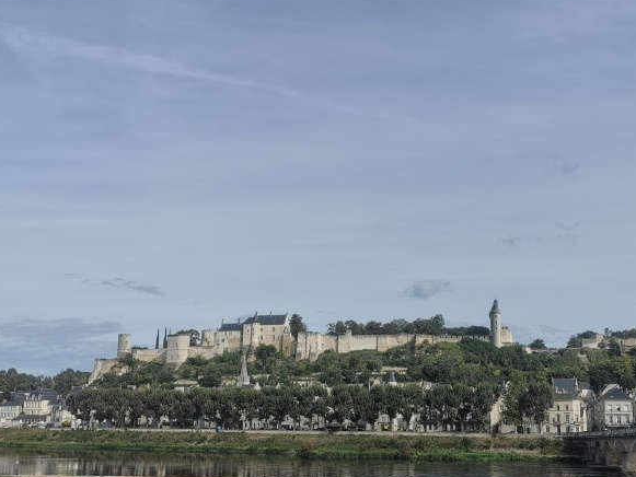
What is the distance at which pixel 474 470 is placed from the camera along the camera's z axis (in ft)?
249

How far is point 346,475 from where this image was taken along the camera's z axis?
71197 millimetres

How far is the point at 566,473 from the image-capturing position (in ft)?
234

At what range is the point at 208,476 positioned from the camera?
68960mm
